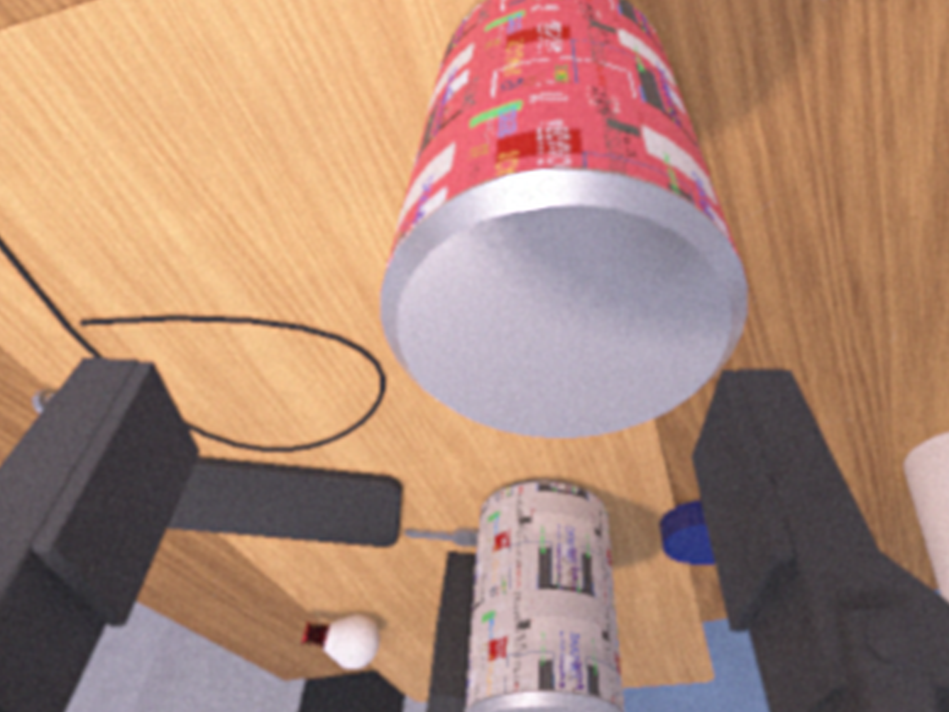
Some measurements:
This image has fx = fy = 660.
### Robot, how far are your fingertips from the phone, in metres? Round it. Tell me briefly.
That's about 0.31 m.

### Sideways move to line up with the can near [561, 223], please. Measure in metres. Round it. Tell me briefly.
For the can near [561, 223]: 0.02 m to the right.

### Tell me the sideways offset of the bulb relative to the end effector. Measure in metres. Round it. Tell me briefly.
From here, 0.11 m to the left.

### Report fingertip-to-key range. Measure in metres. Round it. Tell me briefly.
About 0.33 m.

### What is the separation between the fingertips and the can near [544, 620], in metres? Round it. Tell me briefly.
0.24 m from the fingertips.

